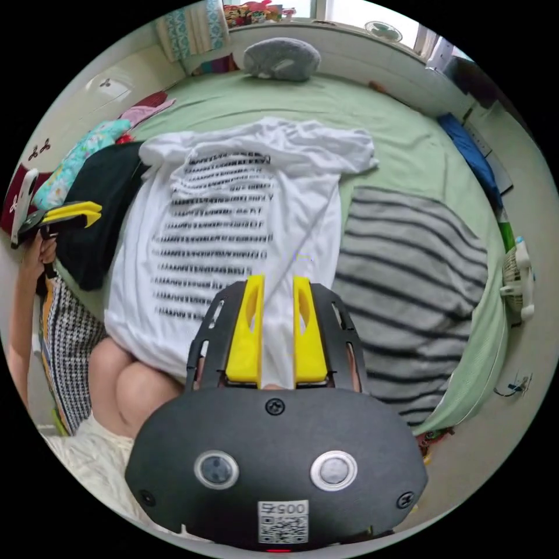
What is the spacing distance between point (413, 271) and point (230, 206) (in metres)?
0.308

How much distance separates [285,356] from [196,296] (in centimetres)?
16.7

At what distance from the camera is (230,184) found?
0.275 metres

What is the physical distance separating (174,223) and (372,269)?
0.356 metres

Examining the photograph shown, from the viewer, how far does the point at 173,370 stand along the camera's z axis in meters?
0.227

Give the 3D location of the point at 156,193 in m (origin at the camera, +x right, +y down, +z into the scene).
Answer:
(-0.288, -0.202, 0.271)

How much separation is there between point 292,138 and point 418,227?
324 millimetres

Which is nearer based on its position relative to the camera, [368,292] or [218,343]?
[218,343]

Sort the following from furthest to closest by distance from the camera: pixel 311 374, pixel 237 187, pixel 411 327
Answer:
pixel 237 187, pixel 411 327, pixel 311 374

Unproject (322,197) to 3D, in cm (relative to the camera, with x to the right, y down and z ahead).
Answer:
(6.2, -13.3, 22.9)

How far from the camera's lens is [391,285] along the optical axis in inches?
7.02

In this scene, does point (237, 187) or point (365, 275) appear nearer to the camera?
point (365, 275)

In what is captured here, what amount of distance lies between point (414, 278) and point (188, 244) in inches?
14.21

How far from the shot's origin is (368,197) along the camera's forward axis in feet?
0.769

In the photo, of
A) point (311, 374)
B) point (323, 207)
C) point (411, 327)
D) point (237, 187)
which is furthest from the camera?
point (237, 187)

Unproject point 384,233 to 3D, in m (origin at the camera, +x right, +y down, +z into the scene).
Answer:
(0.146, -0.069, 0.199)

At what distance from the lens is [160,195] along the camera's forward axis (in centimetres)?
27.5

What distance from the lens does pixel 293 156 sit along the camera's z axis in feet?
0.904

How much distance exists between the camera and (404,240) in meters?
0.183

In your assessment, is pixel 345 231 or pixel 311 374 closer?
pixel 311 374

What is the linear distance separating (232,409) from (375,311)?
190 millimetres

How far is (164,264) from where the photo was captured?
0.259 metres

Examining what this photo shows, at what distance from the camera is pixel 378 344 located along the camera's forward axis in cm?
16.7
